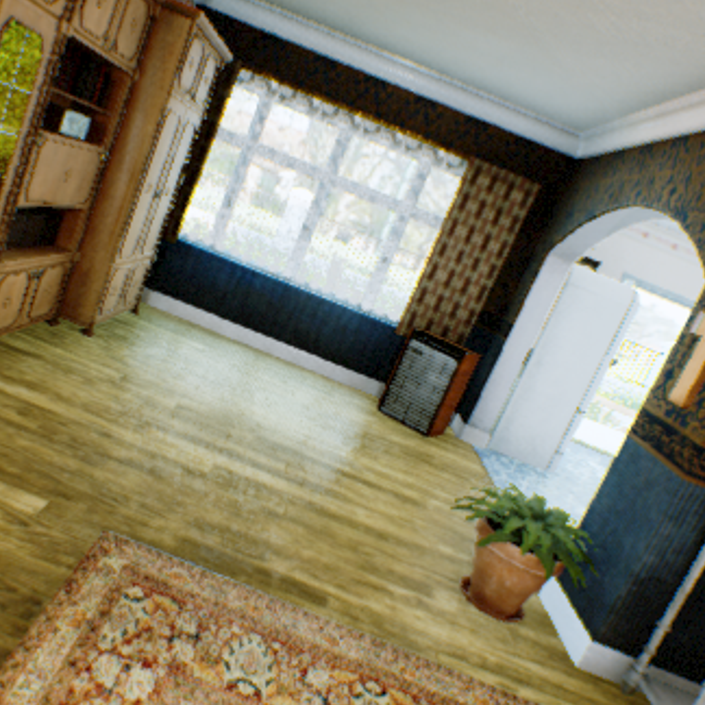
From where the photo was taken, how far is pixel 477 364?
24.6 feet

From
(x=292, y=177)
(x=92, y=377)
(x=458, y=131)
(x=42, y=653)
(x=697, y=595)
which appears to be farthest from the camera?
(x=292, y=177)

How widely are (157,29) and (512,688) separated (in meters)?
4.78

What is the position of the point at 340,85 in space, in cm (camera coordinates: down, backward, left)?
(-264, -694, 15)

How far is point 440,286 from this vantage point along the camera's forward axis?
23.7ft

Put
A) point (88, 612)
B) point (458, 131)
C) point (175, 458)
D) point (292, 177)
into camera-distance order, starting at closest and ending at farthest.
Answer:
1. point (88, 612)
2. point (175, 458)
3. point (458, 131)
4. point (292, 177)

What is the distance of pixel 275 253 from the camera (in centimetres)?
2068

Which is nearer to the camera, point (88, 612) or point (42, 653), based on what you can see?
point (42, 653)

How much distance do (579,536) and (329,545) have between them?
1.47 m

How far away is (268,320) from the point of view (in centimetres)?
737

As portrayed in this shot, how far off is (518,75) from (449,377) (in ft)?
8.77

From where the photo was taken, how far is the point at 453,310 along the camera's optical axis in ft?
23.9

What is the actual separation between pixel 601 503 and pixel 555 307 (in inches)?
133

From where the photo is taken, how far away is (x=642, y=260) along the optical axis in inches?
367

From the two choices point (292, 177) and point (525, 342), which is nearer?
point (525, 342)

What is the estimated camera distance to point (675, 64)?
4418 millimetres

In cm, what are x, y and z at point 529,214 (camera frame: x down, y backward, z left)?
(-139, -722, -175)

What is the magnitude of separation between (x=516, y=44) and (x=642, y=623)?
3.88 metres

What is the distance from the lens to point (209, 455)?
4201 mm

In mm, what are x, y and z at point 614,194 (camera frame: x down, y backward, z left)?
(-1257, -5780, -2058)

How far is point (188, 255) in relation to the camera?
23.7ft

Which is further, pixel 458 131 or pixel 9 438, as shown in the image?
pixel 458 131

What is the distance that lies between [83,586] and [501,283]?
5691 mm
